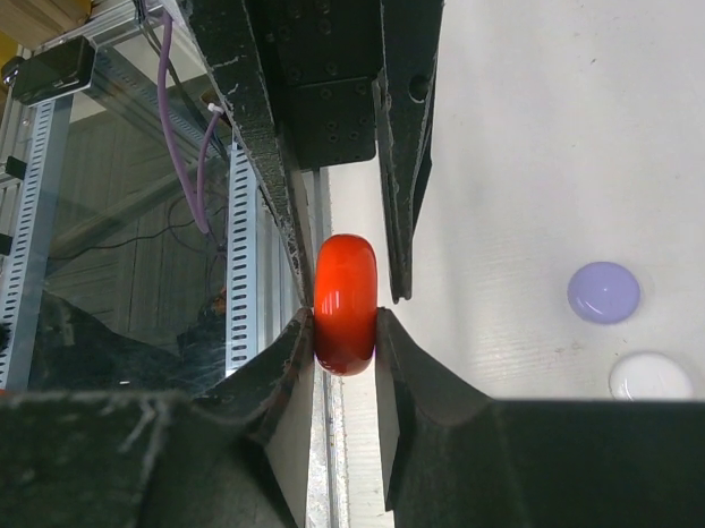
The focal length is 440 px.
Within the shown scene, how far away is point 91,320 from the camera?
1.795 feet

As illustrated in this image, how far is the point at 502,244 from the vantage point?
15.37 inches

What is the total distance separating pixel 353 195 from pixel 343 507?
11.44 inches

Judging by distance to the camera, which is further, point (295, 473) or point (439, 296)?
point (439, 296)

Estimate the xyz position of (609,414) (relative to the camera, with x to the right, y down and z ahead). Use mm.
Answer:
(20, 12, 34)

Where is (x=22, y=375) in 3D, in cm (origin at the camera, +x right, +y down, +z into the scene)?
(-42.1, 14.2, 55.4)

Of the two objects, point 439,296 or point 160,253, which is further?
point 160,253

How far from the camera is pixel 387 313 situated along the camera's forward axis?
136mm

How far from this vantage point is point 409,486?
0.232ft

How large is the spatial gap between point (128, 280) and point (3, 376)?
0.203 metres

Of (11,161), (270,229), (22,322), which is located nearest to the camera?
(270,229)

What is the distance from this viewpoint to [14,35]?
72.4 cm

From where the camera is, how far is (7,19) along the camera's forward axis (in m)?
0.696

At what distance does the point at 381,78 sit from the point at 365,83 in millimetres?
24

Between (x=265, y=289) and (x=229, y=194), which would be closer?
(x=265, y=289)

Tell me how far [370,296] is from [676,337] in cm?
30.7

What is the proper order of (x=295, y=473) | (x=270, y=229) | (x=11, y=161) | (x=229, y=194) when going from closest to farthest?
(x=295, y=473) < (x=270, y=229) < (x=229, y=194) < (x=11, y=161)

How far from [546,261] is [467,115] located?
16.6 centimetres

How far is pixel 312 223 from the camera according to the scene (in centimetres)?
46.6

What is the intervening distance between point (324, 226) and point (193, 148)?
0.807 feet

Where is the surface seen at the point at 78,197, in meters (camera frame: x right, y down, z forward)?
(-0.391, -0.095, 0.623)

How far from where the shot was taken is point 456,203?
415 millimetres

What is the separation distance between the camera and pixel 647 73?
0.388m
